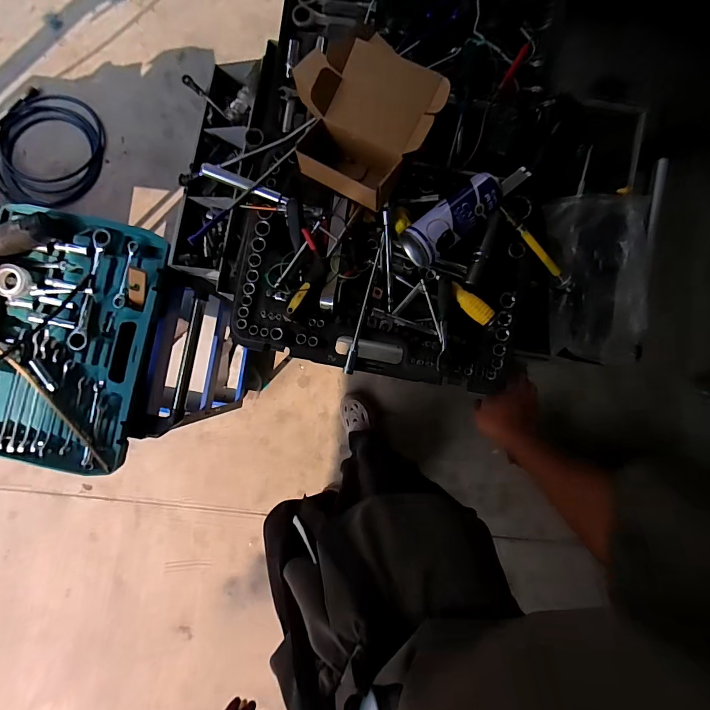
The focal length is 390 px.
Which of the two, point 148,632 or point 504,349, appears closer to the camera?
point 504,349

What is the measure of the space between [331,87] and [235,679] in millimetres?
1742

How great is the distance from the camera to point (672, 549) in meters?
1.405

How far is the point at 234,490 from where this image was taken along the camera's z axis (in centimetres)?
143.1

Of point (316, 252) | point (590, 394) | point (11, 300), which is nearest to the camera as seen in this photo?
point (316, 252)

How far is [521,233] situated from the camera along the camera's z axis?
620 millimetres

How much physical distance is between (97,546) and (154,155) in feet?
4.719

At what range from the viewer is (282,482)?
1.441 metres

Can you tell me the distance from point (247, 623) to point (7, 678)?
834 mm

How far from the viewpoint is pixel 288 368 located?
56.97 inches

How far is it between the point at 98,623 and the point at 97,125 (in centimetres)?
179.9

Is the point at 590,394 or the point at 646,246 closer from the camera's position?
the point at 646,246

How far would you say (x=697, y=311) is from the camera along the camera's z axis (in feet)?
4.763

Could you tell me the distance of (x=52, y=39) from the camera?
4.738 ft

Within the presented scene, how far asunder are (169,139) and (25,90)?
54.6 cm

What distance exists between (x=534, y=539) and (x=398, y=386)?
0.701 m

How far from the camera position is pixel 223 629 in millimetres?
1392

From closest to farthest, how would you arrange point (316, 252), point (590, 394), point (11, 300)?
point (316, 252) < point (11, 300) < point (590, 394)

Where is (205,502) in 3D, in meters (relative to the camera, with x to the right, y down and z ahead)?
(-0.547, 0.539, 1.430)

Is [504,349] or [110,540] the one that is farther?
[110,540]

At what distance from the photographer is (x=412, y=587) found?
0.414m

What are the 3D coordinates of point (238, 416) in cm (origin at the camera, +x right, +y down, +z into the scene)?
(-42.7, 22.6, 143.7)

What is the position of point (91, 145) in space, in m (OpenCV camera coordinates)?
(-0.979, -0.779, 1.456)
